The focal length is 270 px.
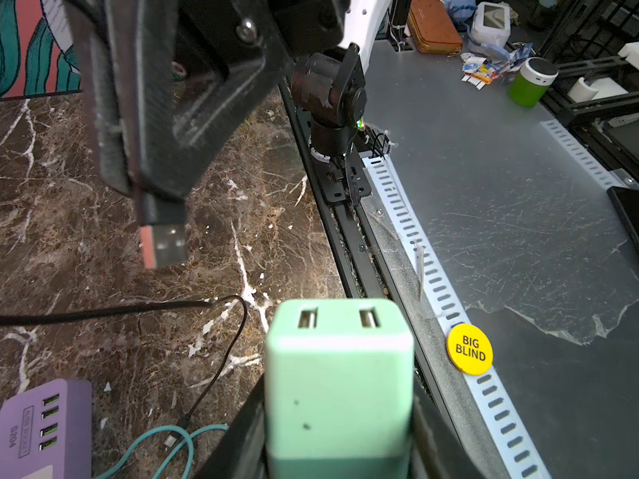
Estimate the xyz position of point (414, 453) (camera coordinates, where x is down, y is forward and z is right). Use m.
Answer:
(0.054, 0.072, 0.026)

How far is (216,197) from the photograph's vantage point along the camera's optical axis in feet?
1.29

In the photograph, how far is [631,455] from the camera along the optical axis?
25.2cm

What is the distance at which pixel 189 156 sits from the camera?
0.09 meters

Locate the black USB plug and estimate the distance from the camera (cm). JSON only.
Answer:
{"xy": [164, 249], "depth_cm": 8.5}

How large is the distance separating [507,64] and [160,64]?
0.69 m

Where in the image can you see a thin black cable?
(45, 318)

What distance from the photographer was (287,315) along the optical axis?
80mm

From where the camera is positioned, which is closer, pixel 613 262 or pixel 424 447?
pixel 424 447

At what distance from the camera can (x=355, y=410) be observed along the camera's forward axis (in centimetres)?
7.1

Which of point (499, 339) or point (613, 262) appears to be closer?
point (499, 339)

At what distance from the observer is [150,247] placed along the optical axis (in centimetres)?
8.3

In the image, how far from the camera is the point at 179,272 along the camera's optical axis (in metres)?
0.34

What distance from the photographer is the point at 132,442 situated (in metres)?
0.26

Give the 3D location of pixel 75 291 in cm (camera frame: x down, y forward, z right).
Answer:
(5.5, 33.0, -27.7)

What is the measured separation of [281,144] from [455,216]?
29.2cm

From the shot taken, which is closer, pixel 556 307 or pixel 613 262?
pixel 556 307

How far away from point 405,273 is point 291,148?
25.9 cm

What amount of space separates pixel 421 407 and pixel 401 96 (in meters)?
0.55
